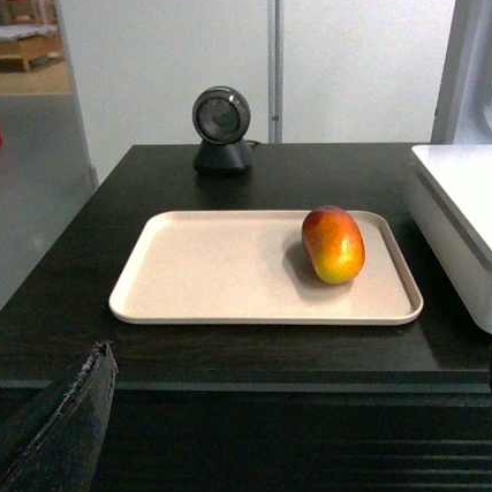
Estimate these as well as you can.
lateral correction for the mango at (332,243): Right.
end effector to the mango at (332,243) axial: 32.7 cm.
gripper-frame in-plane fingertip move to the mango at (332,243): Right 6.8 cm, down 15.7 cm.
